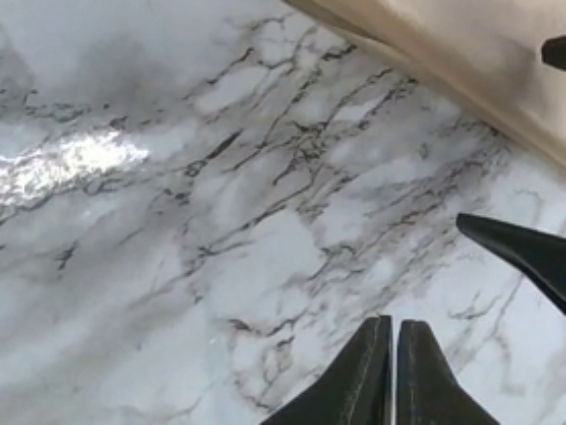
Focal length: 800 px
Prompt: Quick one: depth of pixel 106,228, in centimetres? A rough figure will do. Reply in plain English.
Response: Maybe 22cm.

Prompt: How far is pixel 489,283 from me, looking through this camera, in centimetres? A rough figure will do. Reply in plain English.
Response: It's about 34cm away.

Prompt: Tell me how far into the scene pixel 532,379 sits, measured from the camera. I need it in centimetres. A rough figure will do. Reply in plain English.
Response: That's 39cm.

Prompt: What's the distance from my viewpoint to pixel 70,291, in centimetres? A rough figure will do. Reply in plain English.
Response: It's about 22cm away.

